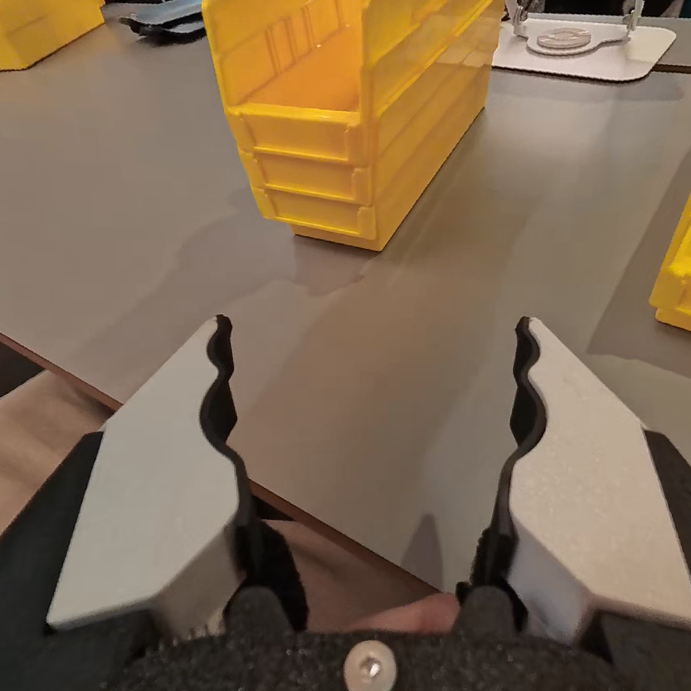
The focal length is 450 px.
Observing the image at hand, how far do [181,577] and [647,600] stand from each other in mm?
64

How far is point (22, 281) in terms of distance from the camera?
0.391 m

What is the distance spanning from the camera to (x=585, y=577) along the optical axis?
5.9cm

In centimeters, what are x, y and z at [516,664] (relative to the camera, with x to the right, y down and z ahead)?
(1.9, 3.6, 4.7)

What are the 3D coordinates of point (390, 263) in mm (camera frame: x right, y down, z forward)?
(35, -59, 332)

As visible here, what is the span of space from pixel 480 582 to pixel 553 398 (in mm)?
126

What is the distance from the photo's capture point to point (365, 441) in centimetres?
23.8

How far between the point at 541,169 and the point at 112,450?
403 mm

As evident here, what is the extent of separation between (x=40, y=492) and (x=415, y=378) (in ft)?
0.668

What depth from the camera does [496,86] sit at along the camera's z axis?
1.652 ft

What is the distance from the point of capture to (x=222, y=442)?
0.103m

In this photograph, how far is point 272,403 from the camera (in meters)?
0.265

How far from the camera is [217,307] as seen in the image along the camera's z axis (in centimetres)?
33.0

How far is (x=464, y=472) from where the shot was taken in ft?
0.710

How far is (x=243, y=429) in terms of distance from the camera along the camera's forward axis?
0.841 ft

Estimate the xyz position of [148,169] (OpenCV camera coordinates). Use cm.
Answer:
(-20.2, -18.0, 49.3)
